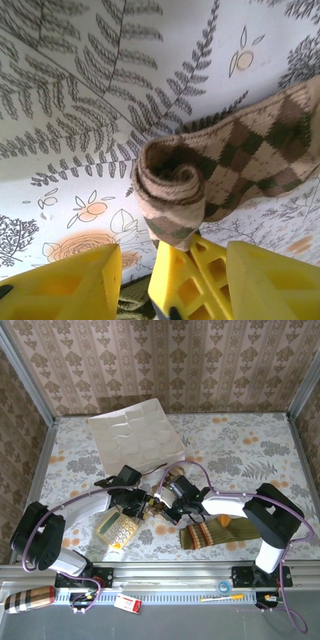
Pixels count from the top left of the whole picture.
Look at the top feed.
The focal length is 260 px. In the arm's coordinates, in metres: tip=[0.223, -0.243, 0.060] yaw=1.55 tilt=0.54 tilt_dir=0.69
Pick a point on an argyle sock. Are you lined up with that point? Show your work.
Argyle sock: pixel (220, 153)
Where the gripper would land: (157, 213)
Gap right in the image ~ 0.038 m
Gap up in the image ~ 0.004 m
Image right, in the arm's axes = (cos(yaw), sin(yaw)) = (cos(1.55), sin(1.55)) = (0.021, 1.000)
Image up, in the arm's axes = (-sin(yaw), cos(yaw)) = (-1.000, 0.021)
Move = gap right * image right + gap up * image up = 0.038 * (0.021, 1.000) + 0.004 * (-1.000, 0.021) = (-0.003, 0.038) m
Goal = tip + move = (0.223, -0.243) + (-0.003, 0.038) = (0.220, -0.205) m
Length of the move = sqrt((-0.003)**2 + 0.038**2) = 0.038 m
Lined up (within 0.02 m)? 0.038 >= 0.02, so no
